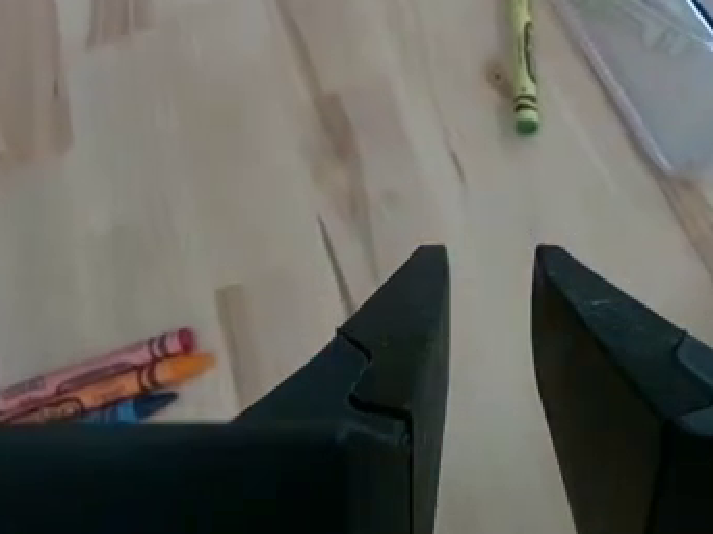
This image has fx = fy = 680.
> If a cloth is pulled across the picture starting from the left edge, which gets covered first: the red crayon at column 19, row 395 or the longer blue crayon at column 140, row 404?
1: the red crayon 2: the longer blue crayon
1
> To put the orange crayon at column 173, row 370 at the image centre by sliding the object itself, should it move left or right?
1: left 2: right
2
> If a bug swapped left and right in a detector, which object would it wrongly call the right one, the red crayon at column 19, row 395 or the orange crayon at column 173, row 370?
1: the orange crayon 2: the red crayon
2
